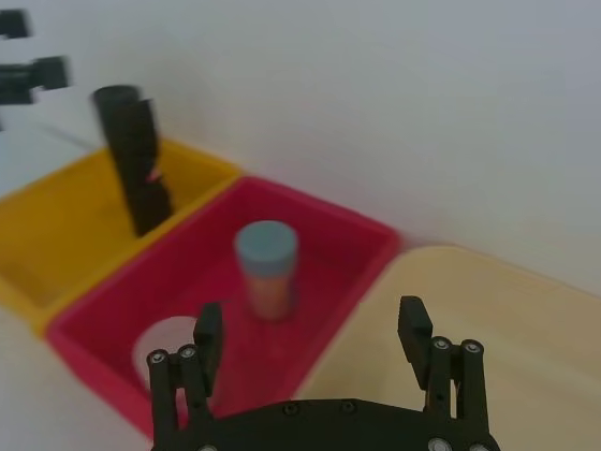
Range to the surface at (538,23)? Depth: 25.0 cm.
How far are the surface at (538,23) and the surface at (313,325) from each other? Close to 28.5 cm.
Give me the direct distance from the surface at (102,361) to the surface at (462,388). Approximately 31.9 cm.
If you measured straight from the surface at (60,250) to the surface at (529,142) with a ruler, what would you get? Straight line: 47.0 cm.
